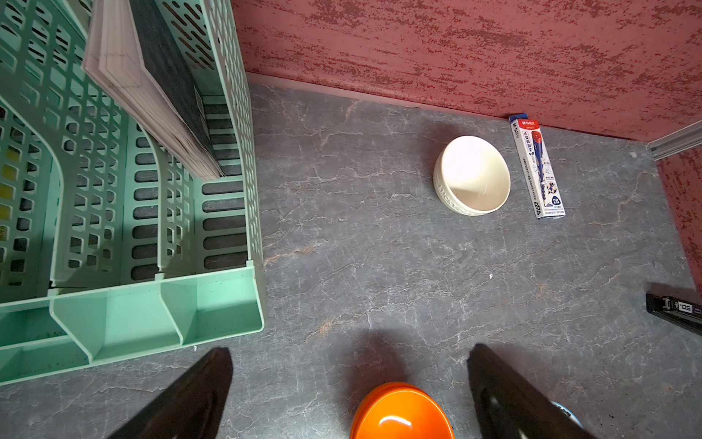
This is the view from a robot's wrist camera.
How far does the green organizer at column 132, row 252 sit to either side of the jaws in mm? Taken left-right from the claw, the green organizer at column 132, row 252 is located 266 mm to the left.
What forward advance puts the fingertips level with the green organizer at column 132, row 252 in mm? Moving straight along its axis, the tool tip reaches the level of the green organizer at column 132, row 252 after 190 mm.
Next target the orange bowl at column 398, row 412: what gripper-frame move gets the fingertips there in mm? The displacement from the fingertips to the orange bowl at column 398, row 412 in the end-effector frame is 58 mm to the right, 229 mm down and 96 mm forward.
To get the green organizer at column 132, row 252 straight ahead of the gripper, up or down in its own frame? For pointing at the green organizer at column 132, row 252, the required vertical shift in gripper coordinates is down.
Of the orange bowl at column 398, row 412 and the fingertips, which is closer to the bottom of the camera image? The orange bowl at column 398, row 412 is nearer the bottom of the camera image than the fingertips.
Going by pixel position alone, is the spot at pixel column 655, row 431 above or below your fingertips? In the image, the spot at pixel column 655, row 431 is below the fingertips.
